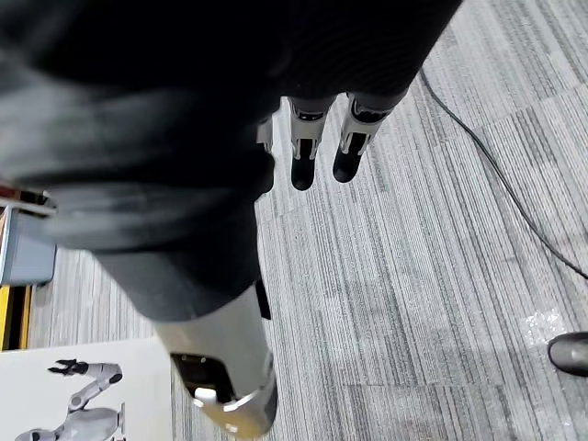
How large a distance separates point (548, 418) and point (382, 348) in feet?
0.910

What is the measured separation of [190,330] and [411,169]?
0.660m

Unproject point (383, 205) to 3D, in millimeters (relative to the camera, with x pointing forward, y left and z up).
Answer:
(644, -225, 62)

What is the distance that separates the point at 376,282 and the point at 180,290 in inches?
24.16

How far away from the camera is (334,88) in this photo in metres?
0.073

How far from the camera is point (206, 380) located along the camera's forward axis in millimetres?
74

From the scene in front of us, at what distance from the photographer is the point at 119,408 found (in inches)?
33.31

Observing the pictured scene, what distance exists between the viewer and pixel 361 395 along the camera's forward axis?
23.72 inches

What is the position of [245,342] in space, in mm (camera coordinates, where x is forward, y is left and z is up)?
(75, 11, -30)

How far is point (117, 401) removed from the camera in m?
0.845

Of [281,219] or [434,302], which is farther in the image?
[281,219]

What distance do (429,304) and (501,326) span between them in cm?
11.7

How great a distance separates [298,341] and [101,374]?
2.034 ft

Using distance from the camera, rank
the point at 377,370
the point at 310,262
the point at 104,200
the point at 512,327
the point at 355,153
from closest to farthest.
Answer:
1. the point at 104,200
2. the point at 355,153
3. the point at 512,327
4. the point at 377,370
5. the point at 310,262

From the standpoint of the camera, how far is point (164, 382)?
98.3 centimetres

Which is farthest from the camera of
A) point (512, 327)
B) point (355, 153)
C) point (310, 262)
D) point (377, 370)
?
point (310, 262)

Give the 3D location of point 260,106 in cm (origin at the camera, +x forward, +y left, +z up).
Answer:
(5.5, 0.5, 2.5)

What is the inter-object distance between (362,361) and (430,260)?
0.265 m

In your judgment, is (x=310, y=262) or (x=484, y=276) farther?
(x=310, y=262)

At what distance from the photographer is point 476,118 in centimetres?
59.7

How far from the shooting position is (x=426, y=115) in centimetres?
61.7

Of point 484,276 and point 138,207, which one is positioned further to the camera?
point 484,276

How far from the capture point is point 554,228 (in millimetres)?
503
